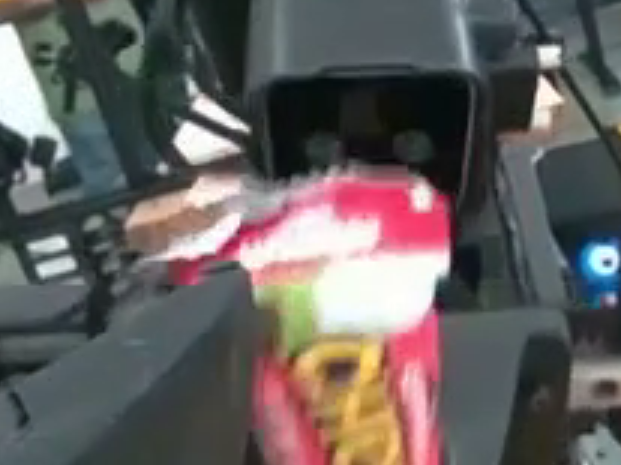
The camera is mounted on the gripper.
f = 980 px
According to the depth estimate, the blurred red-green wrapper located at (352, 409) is 13.1 cm from the camera.
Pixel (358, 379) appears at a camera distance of 13.1 cm.
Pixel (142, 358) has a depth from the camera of 8.5 cm.
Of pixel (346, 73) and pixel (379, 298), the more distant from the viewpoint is pixel (346, 73).
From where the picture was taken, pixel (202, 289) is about 10.2 cm away.
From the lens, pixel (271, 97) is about 18.6 cm away.
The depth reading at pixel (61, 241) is 184.6 cm.
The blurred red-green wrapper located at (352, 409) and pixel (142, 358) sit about 5.2 cm from each other.
